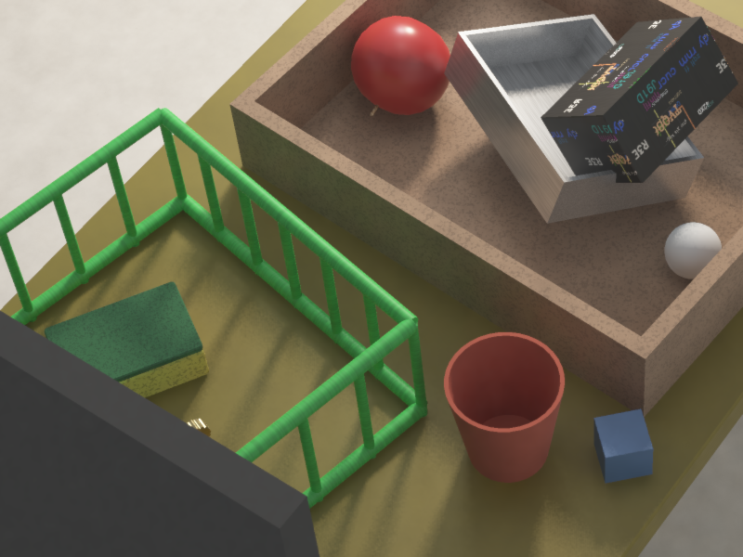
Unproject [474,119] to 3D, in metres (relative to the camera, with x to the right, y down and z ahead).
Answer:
(0.083, -0.130, 1.711)

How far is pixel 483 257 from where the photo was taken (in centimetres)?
153.4

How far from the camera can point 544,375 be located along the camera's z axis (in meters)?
1.484

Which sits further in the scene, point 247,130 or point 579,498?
point 247,130

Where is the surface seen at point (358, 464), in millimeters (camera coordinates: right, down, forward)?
(-9, 134, 1513)

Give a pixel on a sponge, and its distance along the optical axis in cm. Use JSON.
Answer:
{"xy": [137, 341], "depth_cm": 156.2}

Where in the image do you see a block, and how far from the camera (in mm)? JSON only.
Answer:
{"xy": [623, 446], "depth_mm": 1475}

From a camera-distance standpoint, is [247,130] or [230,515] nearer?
[230,515]

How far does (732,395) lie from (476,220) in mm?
250

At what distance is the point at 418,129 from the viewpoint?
1.709 m

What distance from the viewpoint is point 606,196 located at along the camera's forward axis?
1.582 metres

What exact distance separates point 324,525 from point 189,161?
365mm

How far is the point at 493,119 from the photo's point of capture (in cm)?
161.6

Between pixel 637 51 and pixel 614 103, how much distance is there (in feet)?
0.245

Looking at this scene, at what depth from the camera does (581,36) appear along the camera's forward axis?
1707mm

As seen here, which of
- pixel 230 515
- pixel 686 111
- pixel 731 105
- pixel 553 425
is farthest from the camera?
pixel 731 105

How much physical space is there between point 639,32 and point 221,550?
747 mm

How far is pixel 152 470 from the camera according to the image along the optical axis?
0.980 m

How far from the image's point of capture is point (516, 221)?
5.392 feet
